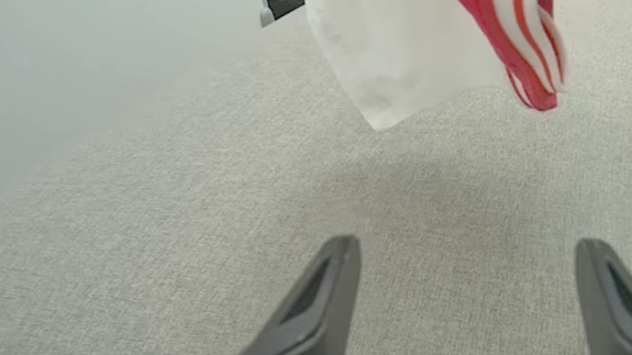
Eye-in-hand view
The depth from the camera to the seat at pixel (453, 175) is 30.6 centimetres.
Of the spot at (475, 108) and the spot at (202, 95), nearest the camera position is the spot at (475, 108).
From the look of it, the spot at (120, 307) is 28.4 centimetres from the camera.
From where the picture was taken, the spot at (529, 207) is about 27.0 centimetres away.
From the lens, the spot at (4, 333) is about 29.6 centimetres away.
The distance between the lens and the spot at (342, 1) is 25.3 centimetres.
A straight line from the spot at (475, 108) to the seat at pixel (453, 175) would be 8.8 centimetres long.
